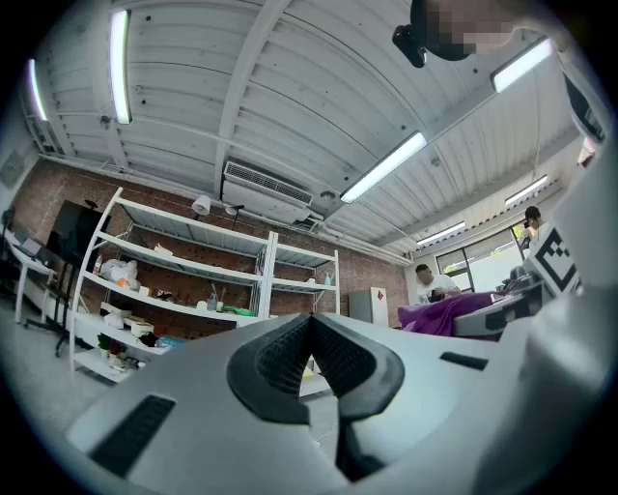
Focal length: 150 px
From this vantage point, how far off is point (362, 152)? ~1.64m
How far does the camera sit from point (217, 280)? ~1.77m
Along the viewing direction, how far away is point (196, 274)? ~1.60m
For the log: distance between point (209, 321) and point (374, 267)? ~3.82m
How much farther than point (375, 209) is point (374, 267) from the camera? ~1.10m
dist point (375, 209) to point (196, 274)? ~3.14m
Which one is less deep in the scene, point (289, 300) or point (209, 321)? point (209, 321)
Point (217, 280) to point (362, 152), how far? ~2.56m
